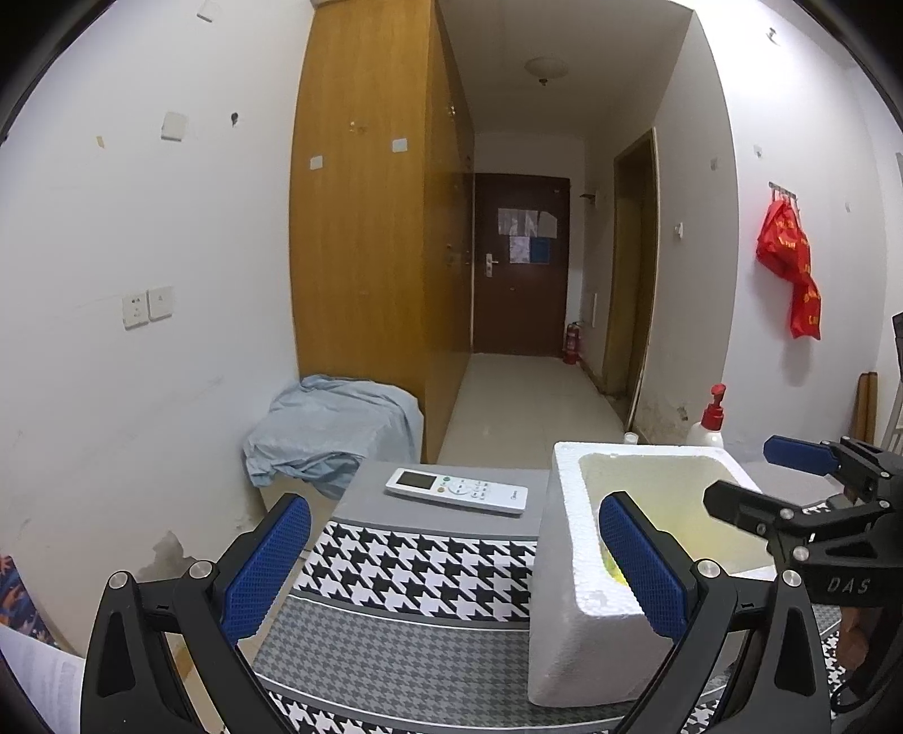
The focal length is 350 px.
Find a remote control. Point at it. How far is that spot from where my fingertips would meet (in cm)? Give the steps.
Where the fingertips would meet: at (453, 483), depth: about 13.1 cm
Remote control: at (450, 490), depth: about 45.1 cm
Forward = object depth - fingertip depth = 45.1 - 13.1 = 32.0 cm
Right of the fingertips: about -0.5 cm
Down from the fingertips: about 9.4 cm
Total distance = sqrt(forward^2 + right^2 + down^2) = sqrt(32.0^2 + (-0.5)^2 + 9.4^2) = 33.4 cm
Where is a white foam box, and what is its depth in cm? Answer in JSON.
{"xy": [597, 651], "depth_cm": 13.8}
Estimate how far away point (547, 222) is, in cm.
330.5
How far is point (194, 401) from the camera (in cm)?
82.9
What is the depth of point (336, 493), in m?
1.02
